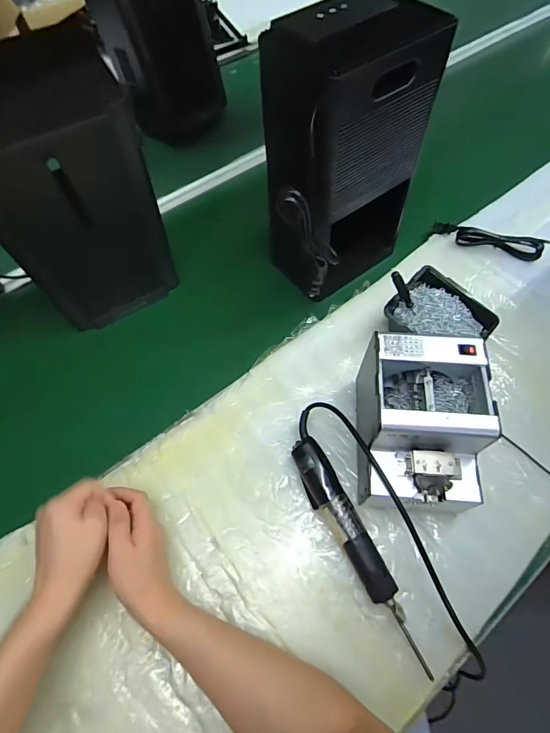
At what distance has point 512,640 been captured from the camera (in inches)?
49.63

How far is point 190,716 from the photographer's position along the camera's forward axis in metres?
0.417

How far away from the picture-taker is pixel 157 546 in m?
0.429

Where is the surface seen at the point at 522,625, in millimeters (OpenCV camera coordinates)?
(761, 797, 1230)

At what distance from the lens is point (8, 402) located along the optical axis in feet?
2.370

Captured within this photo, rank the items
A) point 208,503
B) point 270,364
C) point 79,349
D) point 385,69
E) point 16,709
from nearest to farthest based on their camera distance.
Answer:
point 16,709 < point 385,69 < point 208,503 < point 270,364 < point 79,349

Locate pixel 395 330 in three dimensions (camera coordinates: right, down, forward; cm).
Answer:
(18.5, -5.5, 61.2)

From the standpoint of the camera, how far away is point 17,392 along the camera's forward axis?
2.387ft

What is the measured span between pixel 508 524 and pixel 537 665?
112.9 cm

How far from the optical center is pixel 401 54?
0.421 meters

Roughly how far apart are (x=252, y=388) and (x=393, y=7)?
0.500 metres

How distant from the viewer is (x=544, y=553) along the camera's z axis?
48.5 cm

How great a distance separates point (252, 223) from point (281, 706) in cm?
69.6

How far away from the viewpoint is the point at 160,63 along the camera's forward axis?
851 mm

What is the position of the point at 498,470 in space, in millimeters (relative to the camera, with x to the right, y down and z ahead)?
(295, 137, 527)

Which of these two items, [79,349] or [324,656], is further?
[79,349]

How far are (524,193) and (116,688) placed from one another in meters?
1.041

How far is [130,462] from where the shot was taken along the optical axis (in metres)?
0.548

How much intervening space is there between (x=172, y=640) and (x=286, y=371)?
1.170 ft

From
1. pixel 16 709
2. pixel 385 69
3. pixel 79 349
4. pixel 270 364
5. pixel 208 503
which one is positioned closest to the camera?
pixel 16 709

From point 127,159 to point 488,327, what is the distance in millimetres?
539

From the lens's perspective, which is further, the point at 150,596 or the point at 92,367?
the point at 92,367
